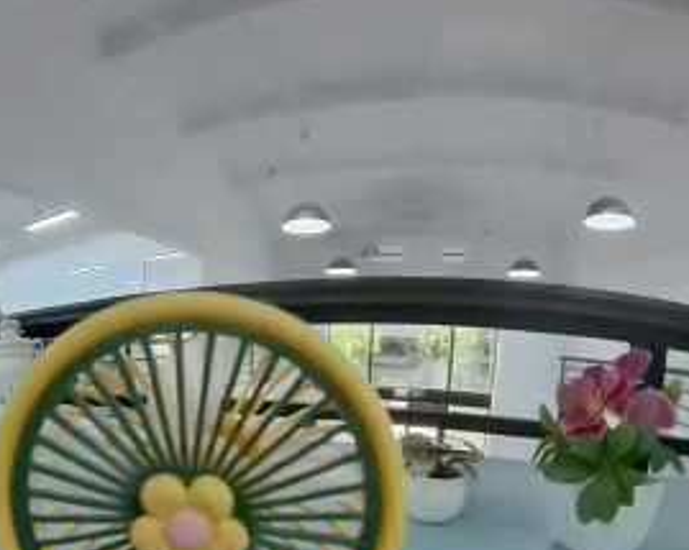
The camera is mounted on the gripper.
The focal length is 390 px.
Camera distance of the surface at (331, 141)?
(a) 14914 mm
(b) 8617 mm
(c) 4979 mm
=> c
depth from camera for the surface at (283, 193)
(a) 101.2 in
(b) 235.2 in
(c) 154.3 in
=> b
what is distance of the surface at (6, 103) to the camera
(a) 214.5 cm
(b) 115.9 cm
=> a
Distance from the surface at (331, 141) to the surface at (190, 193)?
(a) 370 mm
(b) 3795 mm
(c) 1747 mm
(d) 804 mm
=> c
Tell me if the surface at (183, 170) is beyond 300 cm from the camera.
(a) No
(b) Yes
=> b
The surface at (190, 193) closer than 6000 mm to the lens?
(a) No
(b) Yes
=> b
